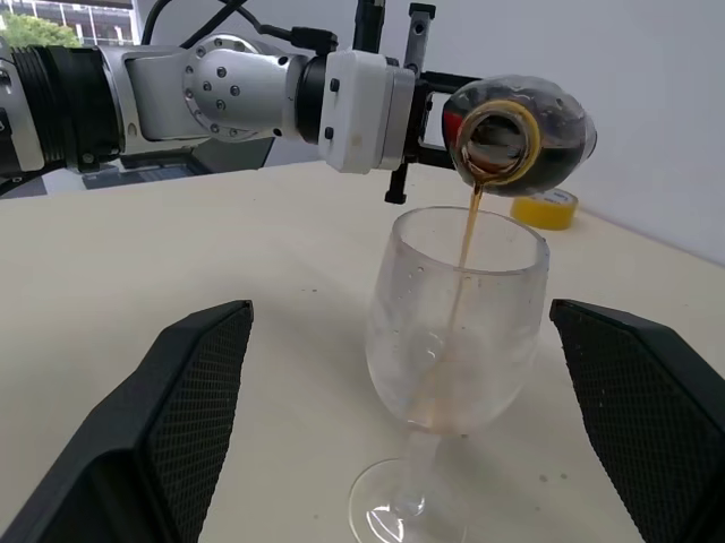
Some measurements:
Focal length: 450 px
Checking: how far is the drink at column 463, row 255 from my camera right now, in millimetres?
187 millimetres.
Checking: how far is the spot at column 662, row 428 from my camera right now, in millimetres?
67 millimetres.
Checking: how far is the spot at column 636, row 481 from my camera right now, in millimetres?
73 millimetres.
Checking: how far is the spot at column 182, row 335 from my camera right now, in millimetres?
75 millimetres.
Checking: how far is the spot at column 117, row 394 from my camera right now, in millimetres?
65 millimetres.
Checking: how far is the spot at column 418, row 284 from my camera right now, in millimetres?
164 millimetres.
